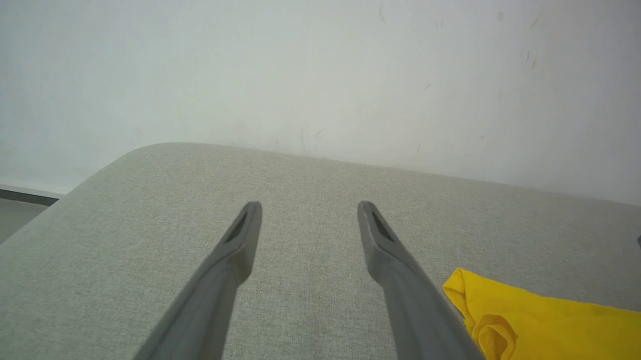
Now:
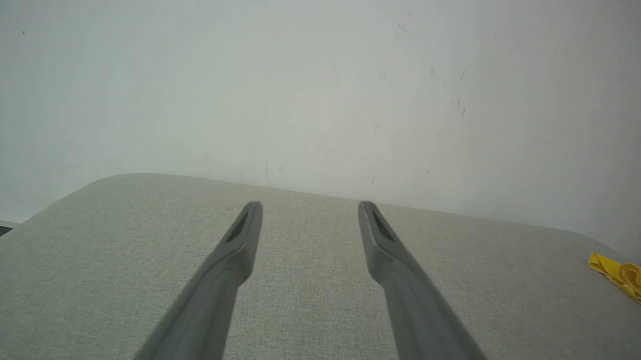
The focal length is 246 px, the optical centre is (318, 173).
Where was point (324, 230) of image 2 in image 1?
[377, 203]
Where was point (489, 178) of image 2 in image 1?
[553, 145]
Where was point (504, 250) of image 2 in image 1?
[581, 228]
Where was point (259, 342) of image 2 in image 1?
[323, 331]
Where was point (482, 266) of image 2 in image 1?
[561, 247]
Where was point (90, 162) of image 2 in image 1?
[125, 132]
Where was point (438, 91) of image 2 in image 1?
[504, 41]
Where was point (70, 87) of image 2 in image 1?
[97, 53]
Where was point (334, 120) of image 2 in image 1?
[378, 79]
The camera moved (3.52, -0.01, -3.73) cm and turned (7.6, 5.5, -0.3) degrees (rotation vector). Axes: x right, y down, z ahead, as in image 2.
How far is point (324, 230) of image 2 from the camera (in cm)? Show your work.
In image 1: (377, 203)
Lens distortion: small
With the camera's turn undone = (377, 203) rotated by (-7.6, -5.5, 0.3) degrees = (353, 236)
Disparity in x = 353 - 324 = 29 px
Pixels from centre = 353 - 318 = 35 px
Depth = (focal length * move right - pixels from centre * move ahead) / disparity = (246 * 3.52 - 35 * (-3.73)) / 29 = (865.92 - (-130.55)) / 29 = 996.47 / 29 = 34.4 cm
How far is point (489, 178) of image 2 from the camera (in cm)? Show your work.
In image 1: (553, 145)
Lens distortion: too large to triangulate
Depth by eye: about 59.1 cm
